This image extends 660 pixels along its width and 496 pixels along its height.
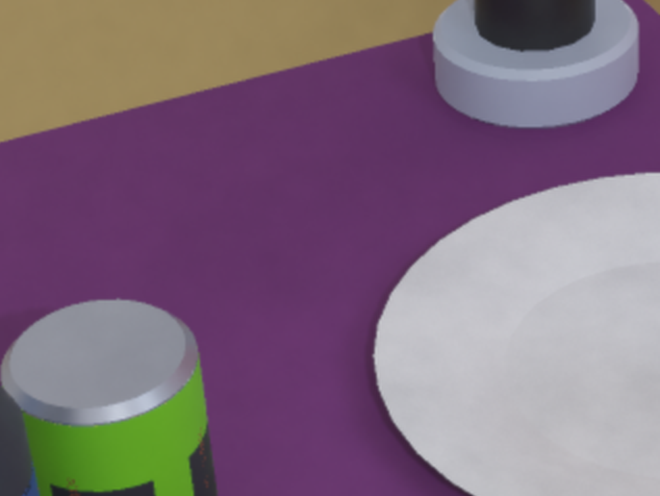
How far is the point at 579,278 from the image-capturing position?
99.6 centimetres

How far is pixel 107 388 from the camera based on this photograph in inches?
30.78

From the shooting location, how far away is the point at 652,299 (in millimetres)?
979

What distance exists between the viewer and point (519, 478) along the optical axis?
0.873 meters

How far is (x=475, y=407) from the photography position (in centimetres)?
91.7
